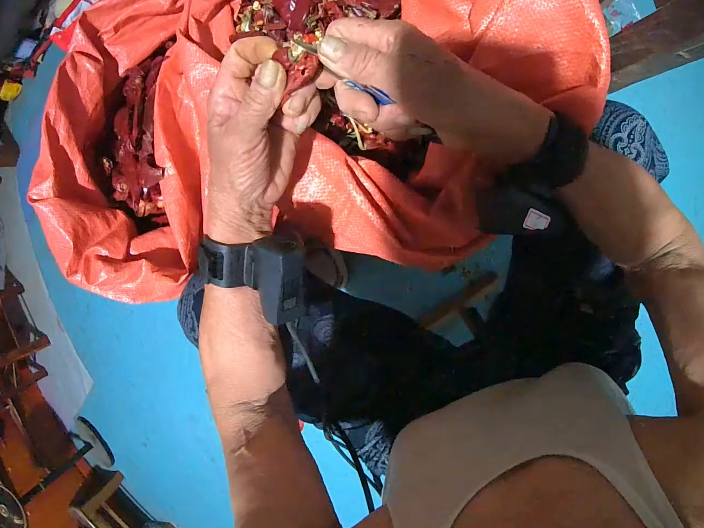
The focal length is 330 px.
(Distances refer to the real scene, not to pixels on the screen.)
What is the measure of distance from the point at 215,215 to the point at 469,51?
0.707 feet

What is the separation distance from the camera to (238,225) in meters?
0.227

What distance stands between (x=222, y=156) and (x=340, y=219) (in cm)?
13.1

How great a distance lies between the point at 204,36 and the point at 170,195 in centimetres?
18.3

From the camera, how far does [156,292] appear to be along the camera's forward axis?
0.341 m

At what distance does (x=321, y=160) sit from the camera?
0.281 m

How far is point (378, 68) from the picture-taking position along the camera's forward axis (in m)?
0.152

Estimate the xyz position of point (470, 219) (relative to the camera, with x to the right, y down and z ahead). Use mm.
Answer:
(91, -35, 246)

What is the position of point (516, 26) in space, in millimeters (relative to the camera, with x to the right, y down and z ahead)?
(108, -163, 164)

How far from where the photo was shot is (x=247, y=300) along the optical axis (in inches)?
10.14

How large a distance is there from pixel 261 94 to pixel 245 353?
0.197 m

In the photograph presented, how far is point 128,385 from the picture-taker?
36.2 centimetres

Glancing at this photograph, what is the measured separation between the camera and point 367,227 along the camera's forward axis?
0.923ft

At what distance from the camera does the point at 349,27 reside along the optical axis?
158 mm

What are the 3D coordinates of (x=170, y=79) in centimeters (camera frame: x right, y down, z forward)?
(-23.0, -21.8, 31.6)

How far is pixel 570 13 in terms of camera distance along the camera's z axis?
0.450 feet
